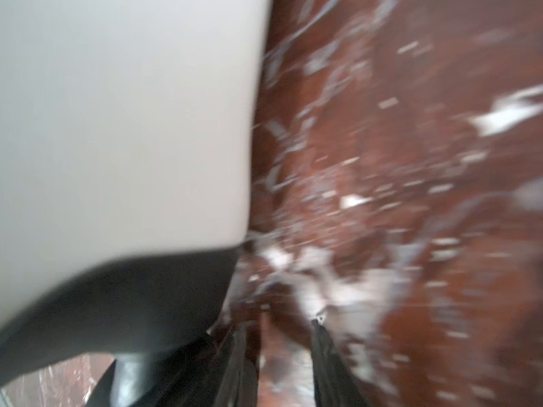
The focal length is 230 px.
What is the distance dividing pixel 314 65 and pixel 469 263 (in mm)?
92

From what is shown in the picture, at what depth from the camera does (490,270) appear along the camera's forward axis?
0.222ft

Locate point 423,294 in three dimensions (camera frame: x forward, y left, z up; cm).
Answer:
(7.7, -5.1, -2.9)

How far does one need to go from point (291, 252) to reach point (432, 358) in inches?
2.38

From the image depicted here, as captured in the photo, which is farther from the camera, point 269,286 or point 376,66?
point 269,286

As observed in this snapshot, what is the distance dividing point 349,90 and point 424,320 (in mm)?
84

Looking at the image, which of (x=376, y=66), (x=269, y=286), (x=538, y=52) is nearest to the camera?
(x=538, y=52)

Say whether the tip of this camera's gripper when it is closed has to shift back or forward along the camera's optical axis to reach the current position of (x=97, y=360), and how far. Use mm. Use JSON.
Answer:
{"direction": "forward", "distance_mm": 122}

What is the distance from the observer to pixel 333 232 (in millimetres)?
95

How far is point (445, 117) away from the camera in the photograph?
7.6cm

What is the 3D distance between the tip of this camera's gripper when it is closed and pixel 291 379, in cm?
2.6

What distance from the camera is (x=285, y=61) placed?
11.2 centimetres

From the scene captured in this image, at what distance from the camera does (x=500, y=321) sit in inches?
2.59

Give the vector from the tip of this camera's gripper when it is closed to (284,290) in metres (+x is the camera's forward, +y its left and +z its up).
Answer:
(0.013, -0.006, 0.013)

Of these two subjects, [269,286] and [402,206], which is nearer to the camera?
[402,206]

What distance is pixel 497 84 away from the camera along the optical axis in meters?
0.069

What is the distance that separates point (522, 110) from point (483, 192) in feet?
0.078

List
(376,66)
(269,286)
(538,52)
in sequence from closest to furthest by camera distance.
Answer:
(538,52)
(376,66)
(269,286)

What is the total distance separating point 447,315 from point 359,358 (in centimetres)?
3.5

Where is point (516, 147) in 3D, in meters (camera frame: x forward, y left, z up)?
(0.066, -0.071, 0.015)

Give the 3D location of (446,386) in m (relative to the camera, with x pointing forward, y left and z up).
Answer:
(0.072, -0.056, -0.055)

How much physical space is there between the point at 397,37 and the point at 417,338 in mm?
101

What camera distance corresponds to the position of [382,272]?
84 mm

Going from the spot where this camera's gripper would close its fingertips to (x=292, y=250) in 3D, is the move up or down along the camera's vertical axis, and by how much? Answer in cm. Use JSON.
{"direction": "up", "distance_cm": 3.1}

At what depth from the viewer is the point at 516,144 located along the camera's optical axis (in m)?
0.066

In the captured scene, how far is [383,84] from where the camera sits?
87mm

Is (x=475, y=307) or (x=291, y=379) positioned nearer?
(x=475, y=307)
